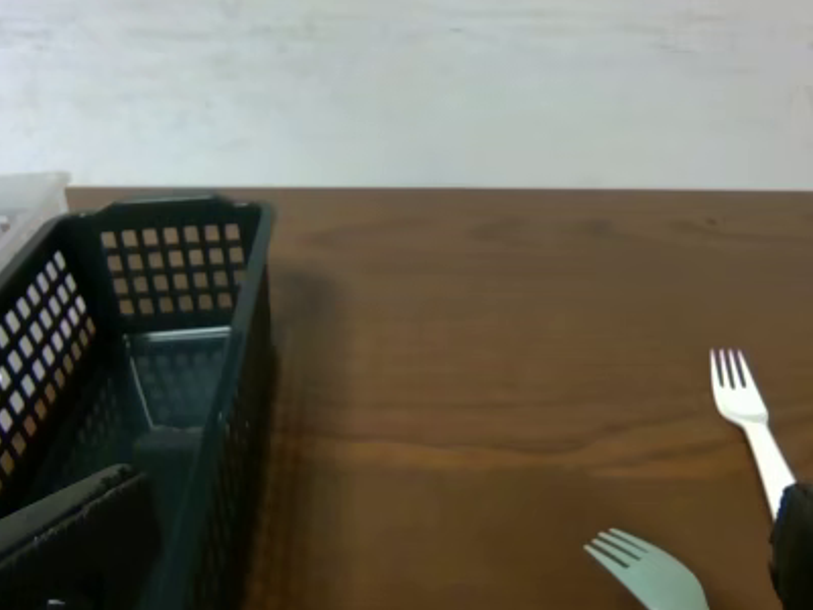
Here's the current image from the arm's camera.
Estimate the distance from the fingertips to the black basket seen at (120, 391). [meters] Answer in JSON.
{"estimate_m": 0.343}

